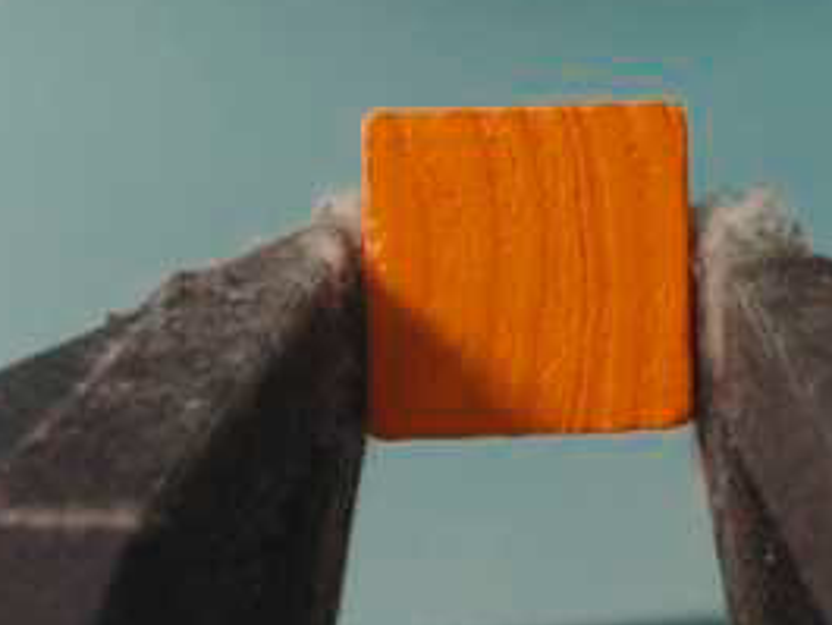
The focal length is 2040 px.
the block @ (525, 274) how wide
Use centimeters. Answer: 2.4 centimeters.
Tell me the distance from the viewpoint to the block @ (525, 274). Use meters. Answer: 0.149 meters.
